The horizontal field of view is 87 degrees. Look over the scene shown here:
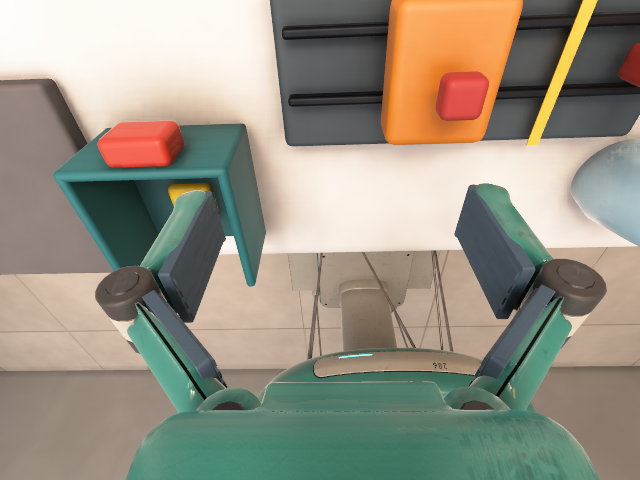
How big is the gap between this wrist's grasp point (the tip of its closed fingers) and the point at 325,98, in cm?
7.3

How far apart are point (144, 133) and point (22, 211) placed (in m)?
0.150

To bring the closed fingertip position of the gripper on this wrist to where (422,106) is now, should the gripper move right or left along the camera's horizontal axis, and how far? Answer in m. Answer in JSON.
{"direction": "right", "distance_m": 0.038}

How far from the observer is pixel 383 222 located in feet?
0.854

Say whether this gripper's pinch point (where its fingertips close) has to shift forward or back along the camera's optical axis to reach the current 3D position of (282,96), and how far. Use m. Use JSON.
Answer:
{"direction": "forward", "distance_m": 0.047}

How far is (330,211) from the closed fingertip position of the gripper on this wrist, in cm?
11.9

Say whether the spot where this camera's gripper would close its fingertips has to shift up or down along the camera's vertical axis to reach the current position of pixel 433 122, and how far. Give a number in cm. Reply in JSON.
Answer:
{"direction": "up", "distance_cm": 4.3}

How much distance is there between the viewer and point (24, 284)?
1472mm

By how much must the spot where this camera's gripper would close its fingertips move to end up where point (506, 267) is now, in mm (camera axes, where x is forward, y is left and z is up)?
(-35, -48, -20)

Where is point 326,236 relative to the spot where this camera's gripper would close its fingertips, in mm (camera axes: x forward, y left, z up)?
(135, 2, -9)

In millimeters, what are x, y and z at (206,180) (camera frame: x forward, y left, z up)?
(232, 78, 41)

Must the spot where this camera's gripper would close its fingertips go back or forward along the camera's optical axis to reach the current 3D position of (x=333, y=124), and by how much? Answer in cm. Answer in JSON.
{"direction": "forward", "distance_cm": 5.5}

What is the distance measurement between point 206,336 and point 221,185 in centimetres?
172.2

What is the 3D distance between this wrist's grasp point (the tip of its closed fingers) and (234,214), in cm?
7.3

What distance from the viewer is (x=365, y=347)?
0.924 metres

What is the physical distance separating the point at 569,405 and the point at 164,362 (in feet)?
7.418

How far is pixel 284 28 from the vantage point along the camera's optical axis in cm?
15.5

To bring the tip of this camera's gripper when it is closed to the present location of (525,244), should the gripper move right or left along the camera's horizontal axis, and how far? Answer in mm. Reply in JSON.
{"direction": "right", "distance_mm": 53}

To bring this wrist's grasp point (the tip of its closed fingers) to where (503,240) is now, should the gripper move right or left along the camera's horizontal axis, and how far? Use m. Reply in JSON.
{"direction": "right", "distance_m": 0.049}

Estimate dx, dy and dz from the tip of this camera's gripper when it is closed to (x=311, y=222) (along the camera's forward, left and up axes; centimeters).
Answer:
(12.6, 1.4, 0.2)
